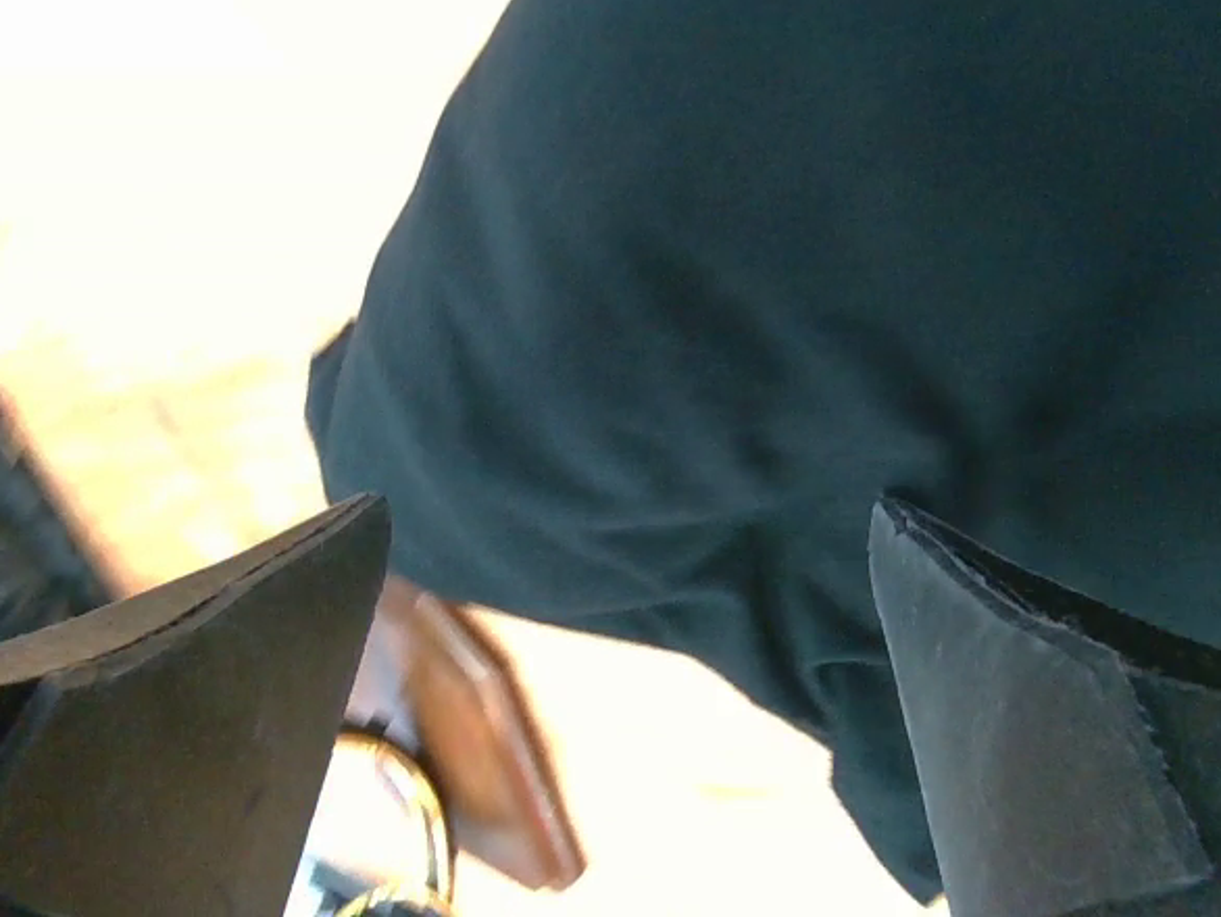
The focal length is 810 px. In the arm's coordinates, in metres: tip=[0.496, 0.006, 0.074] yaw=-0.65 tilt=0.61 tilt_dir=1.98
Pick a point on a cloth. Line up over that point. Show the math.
Cloth: pixel (876, 271)
Going straight down, the gripper lands at: (639, 503)
Offset right in the image ~ 0.033 m
Offset up in the image ~ 0.050 m
Image right, in the arm's axes = (cos(yaw), sin(yaw)) = (cos(-0.65), sin(-0.65)) = (0.796, -0.605)
Image up, in the arm's axes = (-sin(yaw), cos(yaw)) = (0.605, 0.796)
Move = offset right * image right + offset up * image up = 0.033 * (0.796, -0.605) + 0.050 * (0.605, 0.796) = (0.057, 0.020) m
Goal = tip + move = (0.496, 0.006) + (0.057, 0.020) = (0.553, 0.026) m
Distance to move = sqrt(0.057**2 + 0.020**2) = 0.060 m
Lined up already (within 0.02 m)? 0.060 >= 0.02, so no
